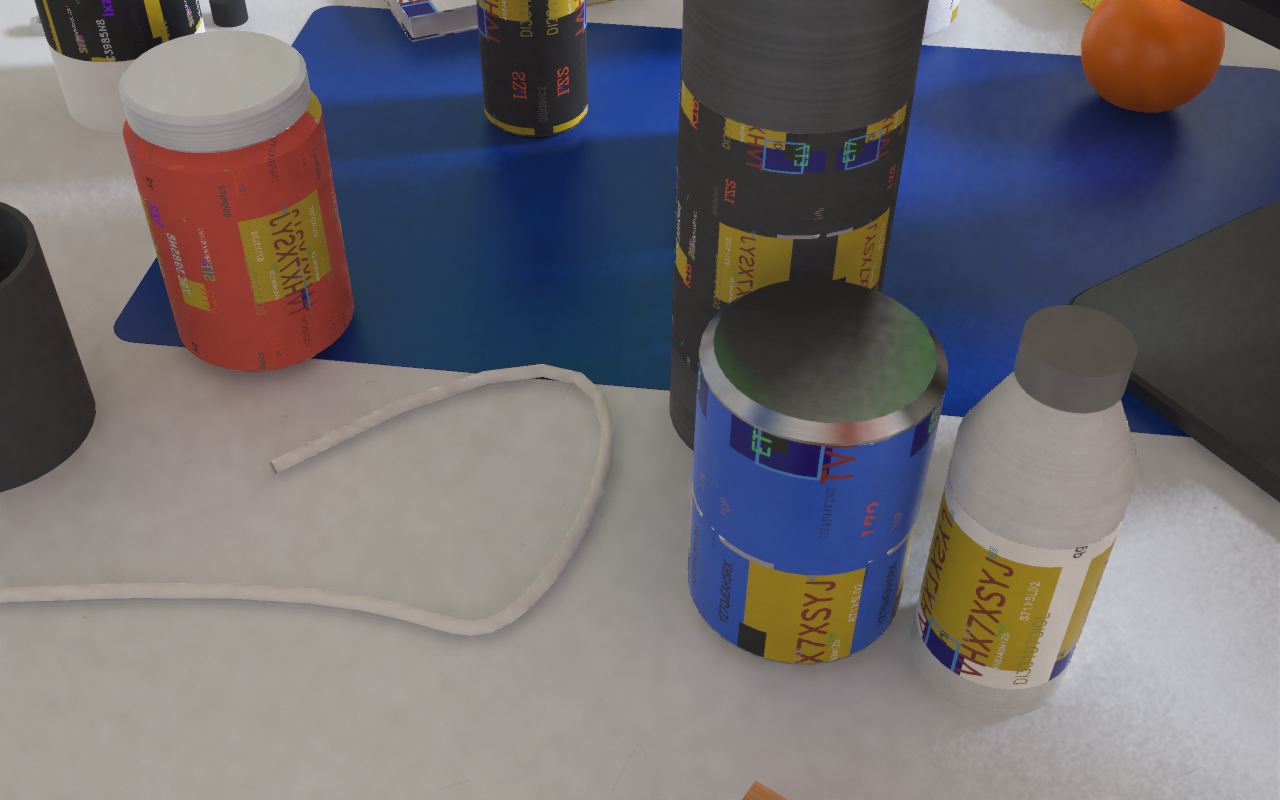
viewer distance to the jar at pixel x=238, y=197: 498 millimeters
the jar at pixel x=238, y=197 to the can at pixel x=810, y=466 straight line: 241 millimeters
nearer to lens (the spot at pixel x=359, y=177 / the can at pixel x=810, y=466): the can at pixel x=810, y=466
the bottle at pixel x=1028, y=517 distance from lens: 380 millimeters
